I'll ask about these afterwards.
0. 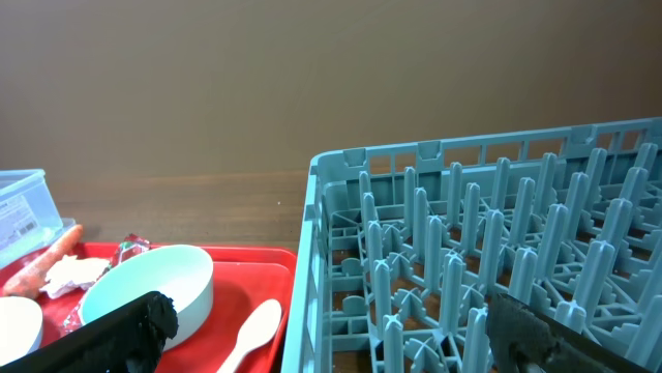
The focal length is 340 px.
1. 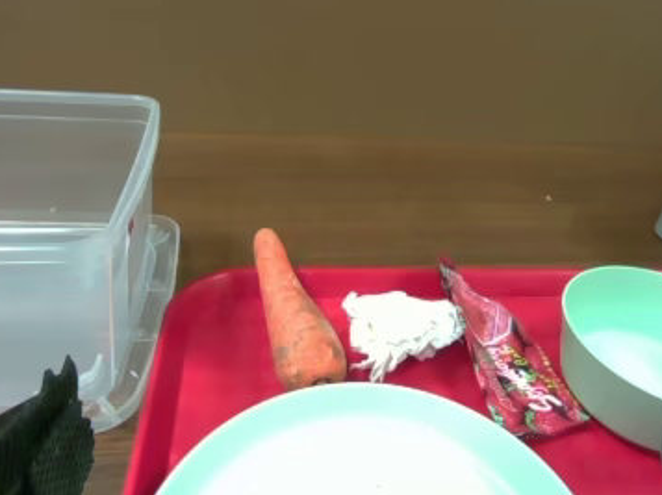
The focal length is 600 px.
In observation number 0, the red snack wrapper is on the left.
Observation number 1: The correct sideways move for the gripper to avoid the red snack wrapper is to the left.
